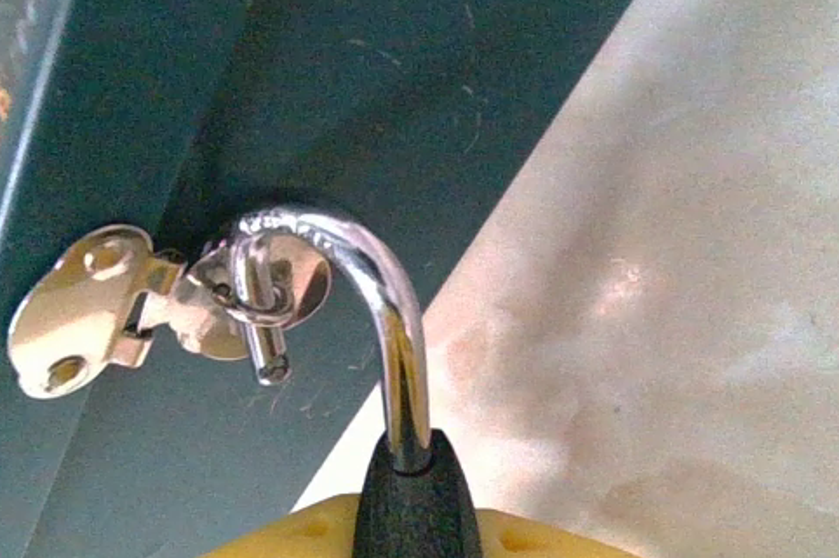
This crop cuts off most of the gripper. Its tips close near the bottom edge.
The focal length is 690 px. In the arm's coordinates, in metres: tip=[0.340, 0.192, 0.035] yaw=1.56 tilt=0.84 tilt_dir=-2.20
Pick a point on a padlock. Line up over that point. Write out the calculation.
Padlock: at (420, 527)
Where the gripper would land: (501, 496)
Error right in the image: about 0.012 m, after correcting for the viewing angle (in raw pixels, the point is left of the landing spot)
Error up in the image: about 0.007 m, after correcting for the viewing angle (in raw pixels, the point is below the landing spot)
Image right, in the arm's axes = (cos(yaw), sin(yaw)) = (cos(1.56), sin(1.56)) = (0.011, 1.000)
Image up, in the arm's axes = (-sin(yaw), cos(yaw)) = (-1.000, 0.011)
Move = error right * image right + error up * image up = 0.012 * (0.011, 1.000) + 0.007 * (-1.000, 0.011) = (-0.007, 0.012) m
Goal = tip + move = (0.340, 0.192) + (-0.007, 0.012) = (0.333, 0.204) m
Distance to move = sqrt((-0.007)^2 + 0.012^2) = 0.014 m
Lined up already (within 0.02 m)? 0.014 < 0.02, so yes
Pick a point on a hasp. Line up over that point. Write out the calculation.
Hasp: at (96, 312)
Where the gripper would land: (501, 496)
Error right in the image: about -0.014 m
Error up in the image: about 0.032 m
Image right, in the arm's axes = (cos(yaw), sin(yaw)) = (cos(1.56), sin(1.56)) = (0.011, 1.000)
Image up, in the arm's axes = (-sin(yaw), cos(yaw)) = (-1.000, 0.011)
Move = error right * image right + error up * image up = -0.014 * (0.011, 1.000) + 0.032 * (-1.000, 0.011) = (-0.032, -0.014) m
Goal = tip + move = (0.340, 0.192) + (-0.032, -0.014) = (0.308, 0.178) m
Distance to move = sqrt((-0.032)^2 + (-0.014)^2) = 0.035 m
Lined up already (within 0.02 m)? 0.035 >= 0.02, so no
